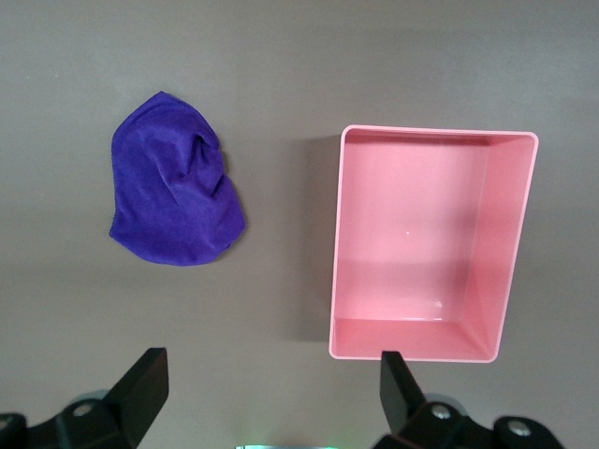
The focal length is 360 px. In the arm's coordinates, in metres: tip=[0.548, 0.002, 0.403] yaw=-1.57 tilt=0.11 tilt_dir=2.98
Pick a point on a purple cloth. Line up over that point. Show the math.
Purple cloth: pixel (175, 195)
Going straight down, the gripper lands at: (296, 206)
Error right in the image: about -0.179 m
Error up in the image: about 0.023 m
Image right, in the arm's axes = (cos(yaw), sin(yaw)) = (cos(-1.57), sin(-1.57)) = (0.001, -1.000)
Image up, in the arm's axes = (-sin(yaw), cos(yaw)) = (1.000, 0.001)
Move = error right * image right + error up * image up = -0.179 * (0.001, -1.000) + 0.023 * (1.000, 0.001) = (0.023, 0.179) m
Goal = tip + move = (0.548, 0.002) + (0.023, 0.179) = (0.571, 0.181) m
Length of the move = sqrt(0.023^2 + 0.179^2) = 0.180 m
Lined up already (within 0.02 m)? 0.180 >= 0.02, so no
